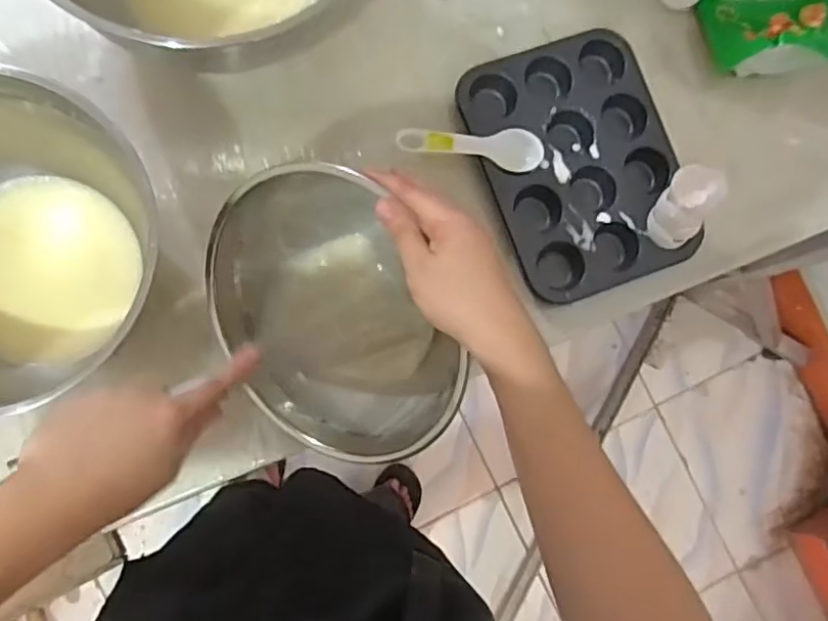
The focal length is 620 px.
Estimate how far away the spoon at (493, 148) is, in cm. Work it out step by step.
Edge pixels: (399, 148), (545, 148)
Physical size parallel to the image plane: about 14.3 cm
Size in pixels = 545 - 399 = 146 px
Distance = focal length * physical size / size in pixels = 620 * 14.3 / 146 = 60.7 cm
